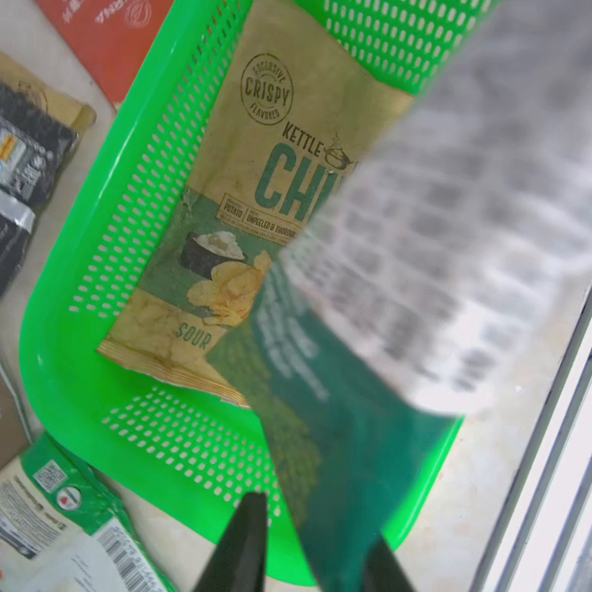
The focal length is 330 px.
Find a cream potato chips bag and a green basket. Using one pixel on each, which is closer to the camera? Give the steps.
Cream potato chips bag: at (301, 114), depth ≈ 27.3 cm
Green basket: at (182, 447), depth ≈ 22.5 cm
Compare the depths: 22.5 < 27.3
Closer to the camera: green basket
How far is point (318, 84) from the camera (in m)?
0.271
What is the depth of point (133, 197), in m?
0.225
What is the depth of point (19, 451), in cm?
28.3
